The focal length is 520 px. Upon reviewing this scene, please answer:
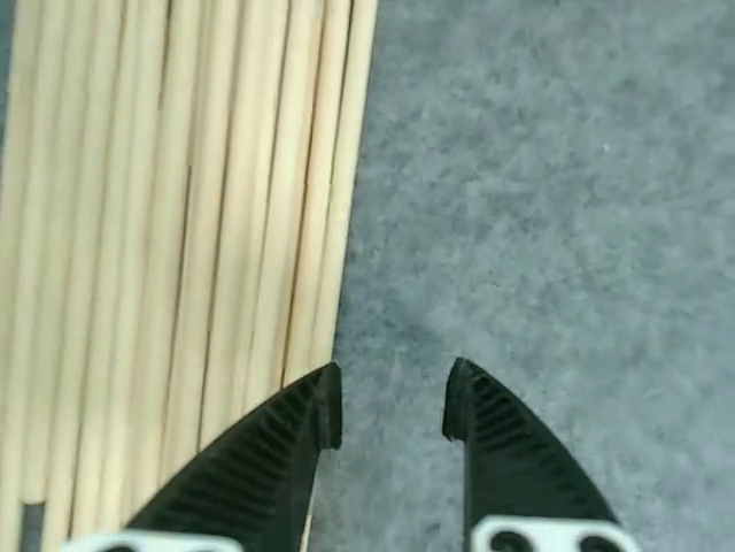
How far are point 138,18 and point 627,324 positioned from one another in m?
0.143

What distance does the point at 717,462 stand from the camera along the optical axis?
0.141 meters

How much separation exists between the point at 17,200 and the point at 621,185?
0.149 m

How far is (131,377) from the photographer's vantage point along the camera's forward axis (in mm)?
131

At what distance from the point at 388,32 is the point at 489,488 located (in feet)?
0.341

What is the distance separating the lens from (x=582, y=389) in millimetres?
137

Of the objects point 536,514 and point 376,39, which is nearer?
point 536,514

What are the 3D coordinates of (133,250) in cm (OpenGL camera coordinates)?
(-6.1, 0.6, -12.8)

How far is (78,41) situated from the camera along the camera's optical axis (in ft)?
0.400

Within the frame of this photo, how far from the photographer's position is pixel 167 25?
124 millimetres

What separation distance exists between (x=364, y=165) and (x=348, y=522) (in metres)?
0.093

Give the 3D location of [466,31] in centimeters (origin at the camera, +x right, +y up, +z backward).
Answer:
(2.1, 6.0, -12.7)

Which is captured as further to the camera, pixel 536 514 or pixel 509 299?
pixel 509 299

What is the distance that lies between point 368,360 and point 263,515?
5.6 cm

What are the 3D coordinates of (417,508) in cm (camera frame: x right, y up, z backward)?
(0.9, -6.1, -13.6)

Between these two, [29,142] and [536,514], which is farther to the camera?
[29,142]

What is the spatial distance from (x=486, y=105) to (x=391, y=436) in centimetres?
8.8

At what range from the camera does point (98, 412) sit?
13.1 centimetres

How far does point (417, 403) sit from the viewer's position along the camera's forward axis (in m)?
0.135

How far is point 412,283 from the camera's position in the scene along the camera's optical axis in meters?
0.133

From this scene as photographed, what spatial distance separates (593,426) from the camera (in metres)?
0.138
